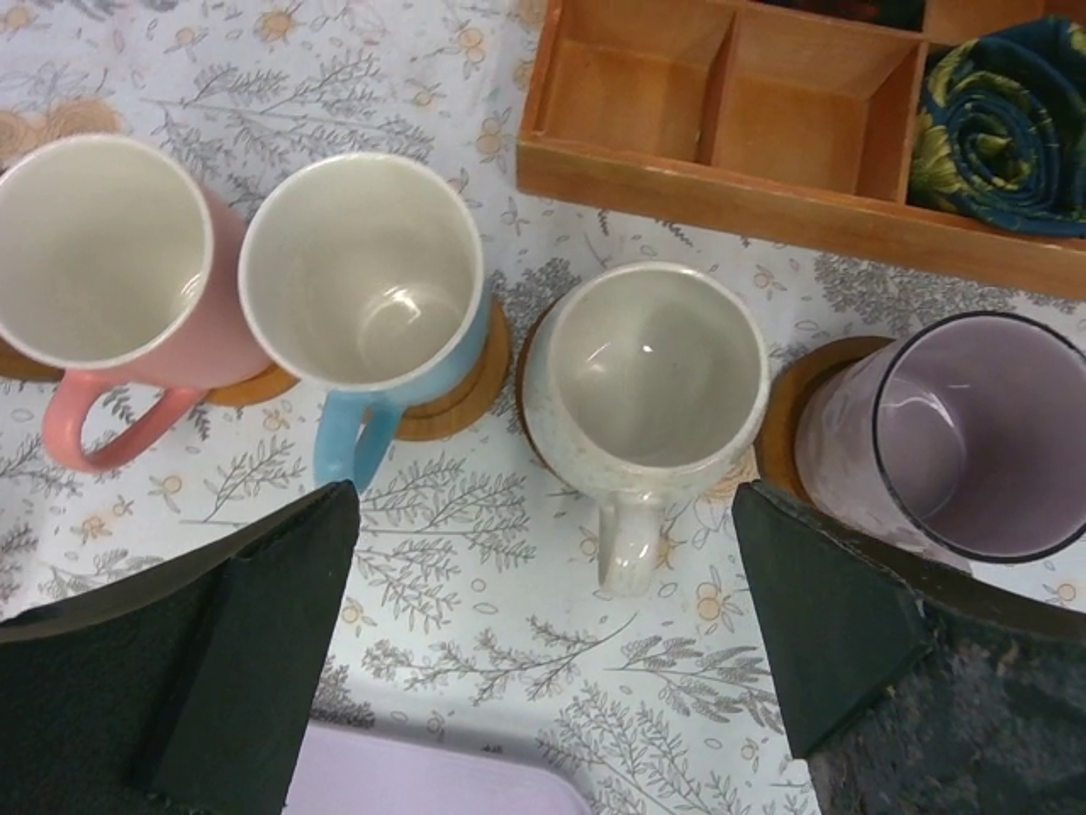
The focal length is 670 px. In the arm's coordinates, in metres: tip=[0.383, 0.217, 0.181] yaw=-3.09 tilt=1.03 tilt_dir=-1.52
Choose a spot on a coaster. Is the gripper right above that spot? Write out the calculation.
Coaster: pixel (443, 416)
Where the gripper would land: (549, 509)
Error right in the picture ≈ -0.051 m
Error up in the picture ≈ 0.044 m
Picture right, in the arm's axes = (cos(yaw), sin(yaw)) = (cos(-3.09), sin(-3.09)) = (-0.999, -0.052)
Picture up, in the arm's axes = (-sin(yaw), cos(yaw)) = (0.052, -0.999)
Move = error right · picture right + error up · picture up = -0.051 · (-0.999, -0.052) + 0.044 · (0.052, -0.999) = (0.053, -0.041) m
Target = tip + move = (0.383, 0.217) + (0.053, -0.041) = (0.436, 0.176) m
Distance to move = √(0.053² + (-0.041)²) = 0.067 m
Lined up (within 0.02 m)? 0.067 ≥ 0.02, so no
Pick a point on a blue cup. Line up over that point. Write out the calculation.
Blue cup: pixel (363, 287)
Where the gripper would land: (549, 509)
Error right in the picture ≈ -0.085 m
Error up in the picture ≈ 0.101 m
Picture right, in the arm's axes = (cos(yaw), sin(yaw)) = (cos(-3.09), sin(-3.09)) = (-0.999, -0.052)
Picture up, in the arm's axes = (-sin(yaw), cos(yaw)) = (0.052, -0.999)
Move = error right · picture right + error up · picture up = -0.085 · (-0.999, -0.052) + 0.101 · (0.052, -0.999) = (0.090, -0.096) m
Target = tip + move = (0.383, 0.217) + (0.090, -0.096) = (0.473, 0.121) m
Distance to move = √(0.090² + (-0.096)²) = 0.132 m
Lined up already (within 0.02 m)? 0.132 ≥ 0.02, so no
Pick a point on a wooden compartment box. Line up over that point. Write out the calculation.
Wooden compartment box: pixel (744, 118)
Where the gripper would land: (549, 509)
Error right in the picture ≈ 0.100 m
Error up in the picture ≈ 0.199 m
Picture right, in the arm's axes = (cos(yaw), sin(yaw)) = (cos(-3.09), sin(-3.09)) = (-0.999, -0.052)
Picture up, in the arm's axes = (-sin(yaw), cos(yaw)) = (0.052, -0.999)
Move = error right · picture right + error up · picture up = 0.100 · (-0.999, -0.052) + 0.199 · (0.052, -0.999) = (-0.090, -0.204) m
Target = tip + move = (0.383, 0.217) + (-0.090, -0.204) = (0.293, 0.013) m
Distance to move = √((-0.090)² + (-0.204)²) = 0.223 m
Lined up already (within 0.02 m)? 0.223 ≥ 0.02, so no
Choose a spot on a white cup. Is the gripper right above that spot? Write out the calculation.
White cup: pixel (647, 377)
Where the gripper would land: (549, 509)
Error right in the picture ≈ 0.047 m
Error up in the picture ≈ 0.064 m
Picture right, in the arm's axes = (cos(yaw), sin(yaw)) = (cos(-3.09), sin(-3.09)) = (-0.999, -0.052)
Picture up, in the arm's axes = (-sin(yaw), cos(yaw)) = (0.052, -0.999)
Move = error right · picture right + error up · picture up = 0.047 · (-0.999, -0.052) + 0.064 · (0.052, -0.999) = (-0.044, -0.066) m
Target = tip + move = (0.383, 0.217) + (-0.044, -0.066) = (0.339, 0.151) m
Distance to move = √((-0.044)² + (-0.066)²) = 0.079 m
Lined up (within 0.02 m)? 0.079 ≥ 0.02, so no
